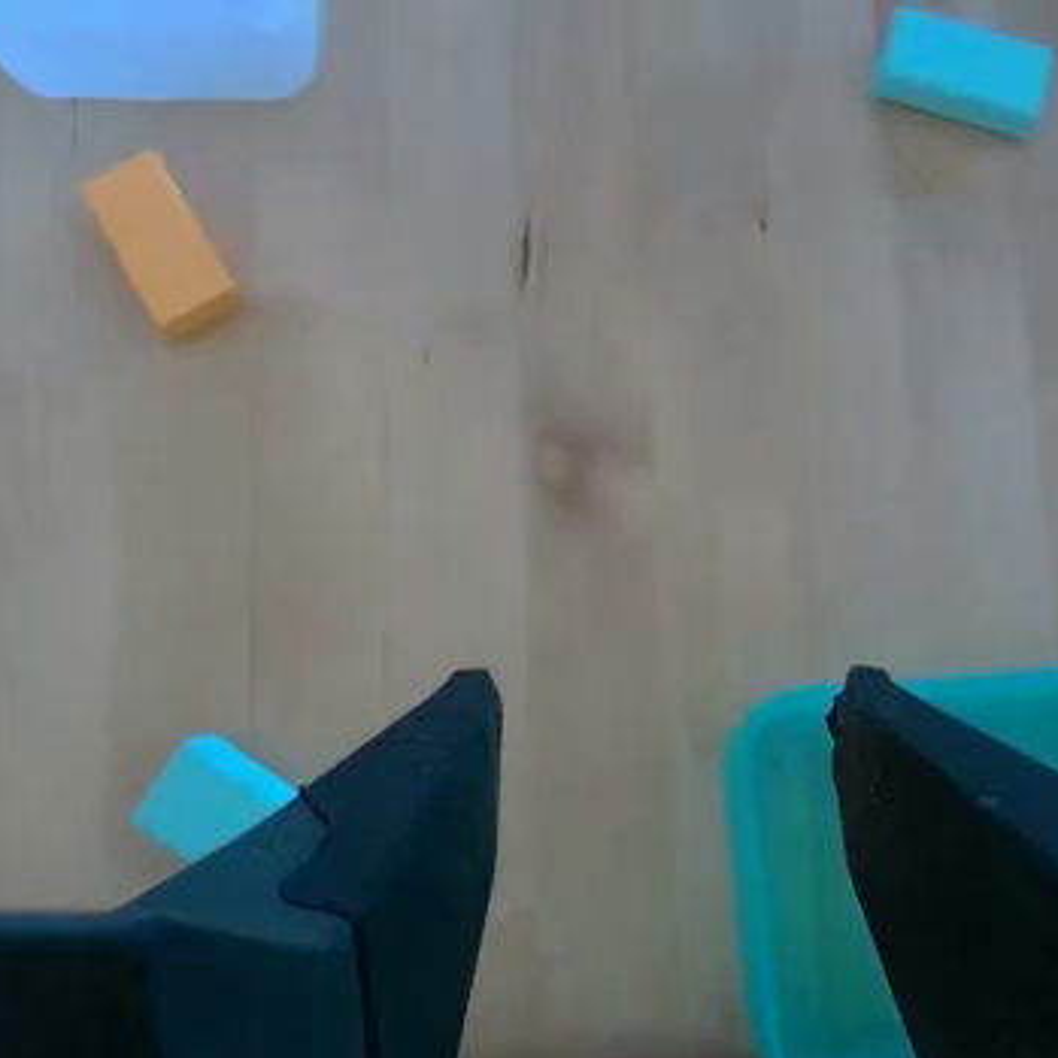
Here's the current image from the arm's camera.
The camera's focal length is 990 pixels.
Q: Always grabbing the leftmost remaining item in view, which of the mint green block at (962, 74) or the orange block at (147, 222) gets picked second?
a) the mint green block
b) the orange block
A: a
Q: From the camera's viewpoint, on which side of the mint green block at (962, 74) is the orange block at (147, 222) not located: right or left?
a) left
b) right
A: b
